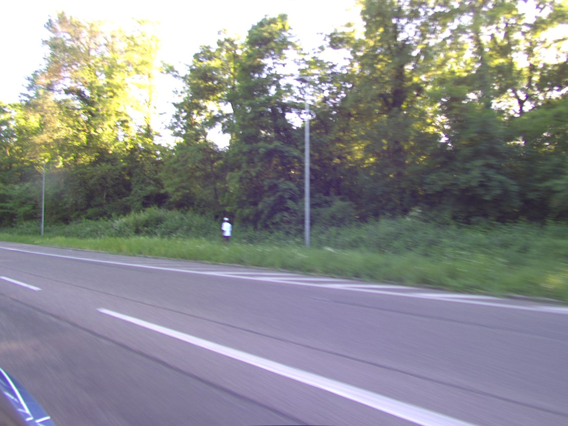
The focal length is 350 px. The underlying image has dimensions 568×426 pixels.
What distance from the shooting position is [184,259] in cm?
1517

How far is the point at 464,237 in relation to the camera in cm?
1359

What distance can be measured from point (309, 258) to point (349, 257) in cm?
136

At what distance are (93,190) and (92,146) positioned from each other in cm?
608

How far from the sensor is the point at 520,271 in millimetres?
8024

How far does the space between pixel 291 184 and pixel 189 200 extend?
18.0 meters

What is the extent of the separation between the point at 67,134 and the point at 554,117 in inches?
1861

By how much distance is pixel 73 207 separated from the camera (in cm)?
4190

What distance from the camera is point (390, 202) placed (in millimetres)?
20654

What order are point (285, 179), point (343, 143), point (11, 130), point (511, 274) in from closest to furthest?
point (511, 274)
point (285, 179)
point (343, 143)
point (11, 130)

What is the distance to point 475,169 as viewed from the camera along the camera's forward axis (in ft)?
46.6

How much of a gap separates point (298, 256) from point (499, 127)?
978cm

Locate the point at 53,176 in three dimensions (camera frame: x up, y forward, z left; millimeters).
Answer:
(3449, 35605, 22609)

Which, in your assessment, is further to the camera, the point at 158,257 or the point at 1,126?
the point at 1,126

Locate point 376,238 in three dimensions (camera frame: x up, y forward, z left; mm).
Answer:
(-1079, 15396, -4072)

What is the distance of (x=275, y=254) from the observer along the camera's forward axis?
12.7m

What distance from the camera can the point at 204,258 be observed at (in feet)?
48.0

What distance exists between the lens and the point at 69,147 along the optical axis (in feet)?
123

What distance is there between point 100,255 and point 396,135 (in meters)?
16.5

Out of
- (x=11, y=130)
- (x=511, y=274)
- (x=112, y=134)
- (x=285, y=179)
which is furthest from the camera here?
(x=11, y=130)

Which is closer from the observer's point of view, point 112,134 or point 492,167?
point 492,167

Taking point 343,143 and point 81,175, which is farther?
point 81,175

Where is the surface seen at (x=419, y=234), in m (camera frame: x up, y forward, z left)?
(-0.88, 14.51, -5.64)
